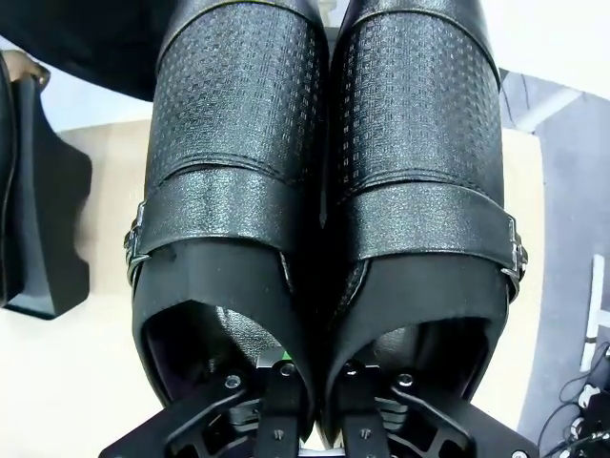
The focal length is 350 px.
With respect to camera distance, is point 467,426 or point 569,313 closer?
point 467,426

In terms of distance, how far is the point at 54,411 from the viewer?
0.351 m

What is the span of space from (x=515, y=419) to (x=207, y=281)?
0.369m

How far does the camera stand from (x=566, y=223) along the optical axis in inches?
40.41

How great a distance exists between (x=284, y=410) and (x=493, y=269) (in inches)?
2.78

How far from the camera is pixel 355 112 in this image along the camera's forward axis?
4.51 inches

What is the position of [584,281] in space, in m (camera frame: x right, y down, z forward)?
(1.065, 0.175, 1.008)

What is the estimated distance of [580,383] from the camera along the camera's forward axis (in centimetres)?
98.6

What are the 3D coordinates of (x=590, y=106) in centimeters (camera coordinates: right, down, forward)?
(119.3, -54.3, 102.0)

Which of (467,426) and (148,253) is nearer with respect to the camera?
(467,426)

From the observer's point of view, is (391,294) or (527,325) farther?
(527,325)

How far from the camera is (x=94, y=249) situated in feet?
1.132

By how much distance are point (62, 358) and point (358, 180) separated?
1.462 ft

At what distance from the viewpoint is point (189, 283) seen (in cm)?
9.0

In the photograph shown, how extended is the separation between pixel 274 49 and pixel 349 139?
43mm

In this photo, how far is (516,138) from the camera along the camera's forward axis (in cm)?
29.5

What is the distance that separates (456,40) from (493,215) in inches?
2.55

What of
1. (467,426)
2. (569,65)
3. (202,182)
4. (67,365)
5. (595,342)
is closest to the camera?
(467,426)

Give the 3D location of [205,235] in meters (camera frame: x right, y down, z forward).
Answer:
(-0.028, 0.000, 0.094)

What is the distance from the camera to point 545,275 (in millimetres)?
1027

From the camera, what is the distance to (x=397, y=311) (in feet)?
0.285

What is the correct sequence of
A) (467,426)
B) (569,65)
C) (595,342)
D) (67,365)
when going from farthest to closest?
(595,342) > (67,365) > (569,65) > (467,426)

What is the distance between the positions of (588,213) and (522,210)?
1.136 m
